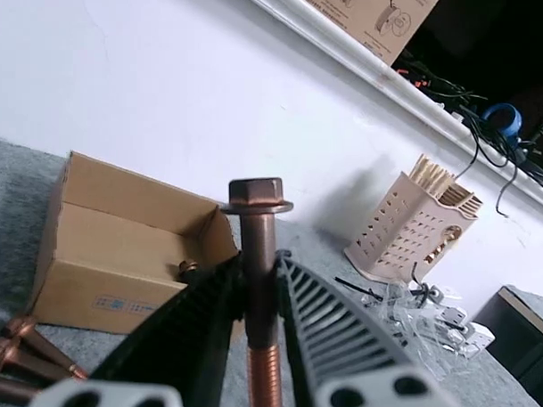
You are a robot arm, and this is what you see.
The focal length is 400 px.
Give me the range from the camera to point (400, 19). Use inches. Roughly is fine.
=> 20 in
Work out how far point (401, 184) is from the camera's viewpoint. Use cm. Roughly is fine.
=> 59 cm
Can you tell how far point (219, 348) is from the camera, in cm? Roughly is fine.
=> 10 cm
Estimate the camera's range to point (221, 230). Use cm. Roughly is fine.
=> 41 cm
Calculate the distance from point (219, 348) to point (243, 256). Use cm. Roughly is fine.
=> 3 cm
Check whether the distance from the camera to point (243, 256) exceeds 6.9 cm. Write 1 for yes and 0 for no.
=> 1
